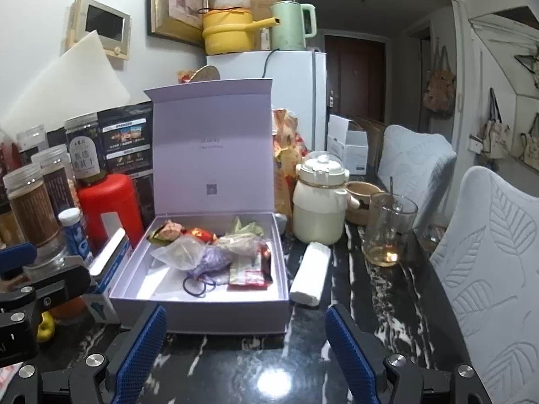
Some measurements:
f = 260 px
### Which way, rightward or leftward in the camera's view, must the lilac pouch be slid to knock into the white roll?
Rightward.

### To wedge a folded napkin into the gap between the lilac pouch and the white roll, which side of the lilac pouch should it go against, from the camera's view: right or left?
Right.

